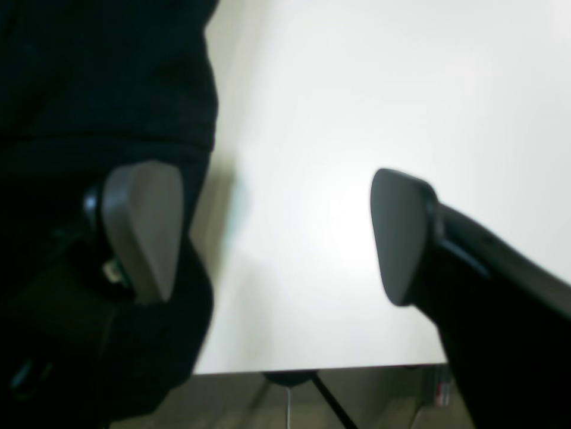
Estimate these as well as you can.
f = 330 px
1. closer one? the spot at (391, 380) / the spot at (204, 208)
The spot at (204, 208)
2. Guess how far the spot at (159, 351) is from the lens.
15.5 centimetres
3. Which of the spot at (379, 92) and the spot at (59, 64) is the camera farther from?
The spot at (379, 92)
